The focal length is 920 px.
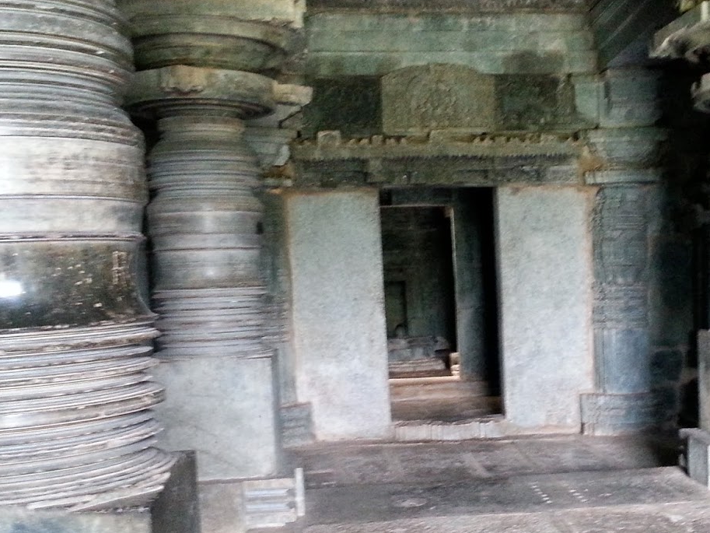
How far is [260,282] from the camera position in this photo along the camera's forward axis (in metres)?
5.66

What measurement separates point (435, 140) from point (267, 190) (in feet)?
4.99

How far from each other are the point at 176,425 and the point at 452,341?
9.90 metres

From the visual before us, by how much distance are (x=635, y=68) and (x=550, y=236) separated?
5.39 ft

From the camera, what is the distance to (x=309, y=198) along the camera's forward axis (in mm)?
8346

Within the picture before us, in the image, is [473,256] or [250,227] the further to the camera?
[473,256]

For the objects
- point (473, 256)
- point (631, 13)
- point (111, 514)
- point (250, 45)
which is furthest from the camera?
point (473, 256)

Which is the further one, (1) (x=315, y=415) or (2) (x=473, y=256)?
(2) (x=473, y=256)

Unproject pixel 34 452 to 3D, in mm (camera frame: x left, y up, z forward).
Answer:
(787, -463, 2343)

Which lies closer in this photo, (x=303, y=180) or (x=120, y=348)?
(x=120, y=348)

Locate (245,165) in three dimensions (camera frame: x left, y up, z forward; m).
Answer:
(0.64, 0.59, 5.63)

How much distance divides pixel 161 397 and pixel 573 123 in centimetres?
624

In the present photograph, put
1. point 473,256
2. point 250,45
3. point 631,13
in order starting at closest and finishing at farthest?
1. point 250,45
2. point 631,13
3. point 473,256

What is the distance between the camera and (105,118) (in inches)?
101

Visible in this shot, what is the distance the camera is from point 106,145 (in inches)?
99.7

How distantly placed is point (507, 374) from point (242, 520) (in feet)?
12.6

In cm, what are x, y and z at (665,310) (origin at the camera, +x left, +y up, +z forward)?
(-290, -40, 835)

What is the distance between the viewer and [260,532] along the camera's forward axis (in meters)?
5.16

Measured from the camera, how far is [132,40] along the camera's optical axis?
5.15 metres

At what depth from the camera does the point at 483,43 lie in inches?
321

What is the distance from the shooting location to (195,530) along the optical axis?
2721 millimetres

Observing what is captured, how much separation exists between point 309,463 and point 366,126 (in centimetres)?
291

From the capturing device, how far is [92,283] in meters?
2.50
